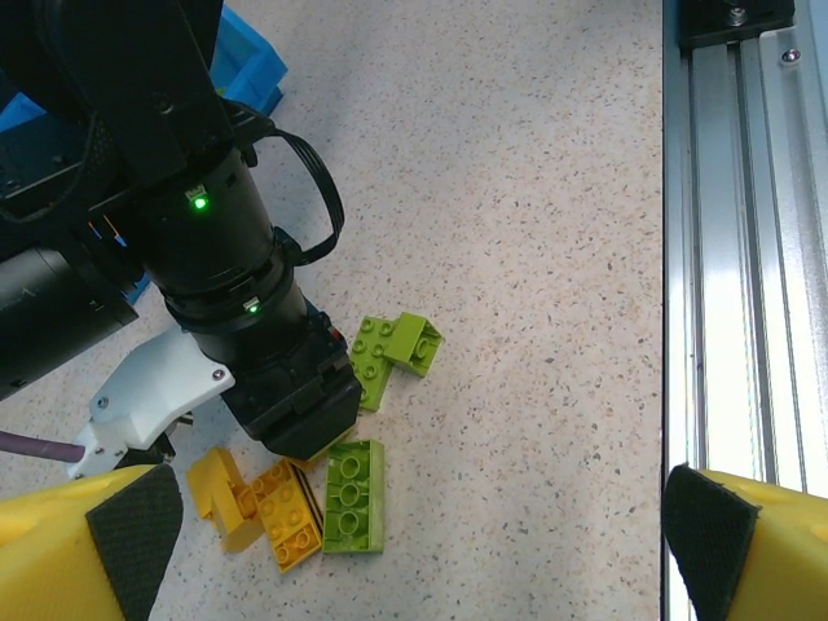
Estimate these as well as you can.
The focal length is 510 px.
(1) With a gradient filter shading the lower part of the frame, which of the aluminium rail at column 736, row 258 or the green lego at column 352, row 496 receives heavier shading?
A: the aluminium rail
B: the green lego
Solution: B
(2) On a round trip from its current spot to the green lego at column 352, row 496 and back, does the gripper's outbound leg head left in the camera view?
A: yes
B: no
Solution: A
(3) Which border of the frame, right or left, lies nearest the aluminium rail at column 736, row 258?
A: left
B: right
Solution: B
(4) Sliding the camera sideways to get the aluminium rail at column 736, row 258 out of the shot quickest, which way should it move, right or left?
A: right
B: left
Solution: B
